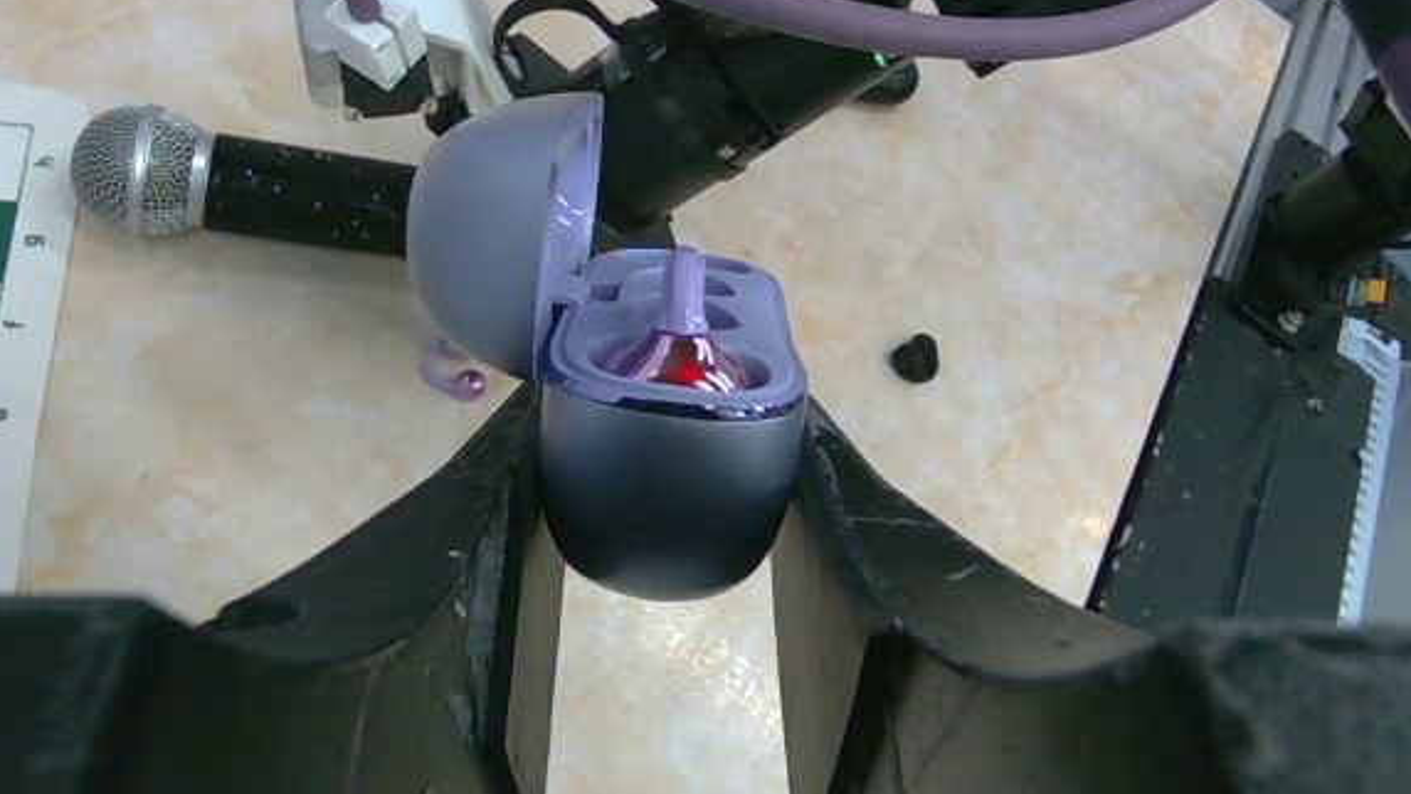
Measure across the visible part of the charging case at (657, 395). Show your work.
Actual size ≈ 5.5 cm
Opposite edges: (496, 109), (754, 567)
Apparent size = sqrt((754 - 496)^2 + (567 - 109)^2) = 526 px
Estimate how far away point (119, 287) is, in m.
0.412
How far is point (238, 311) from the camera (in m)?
0.424
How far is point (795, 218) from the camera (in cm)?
55.1
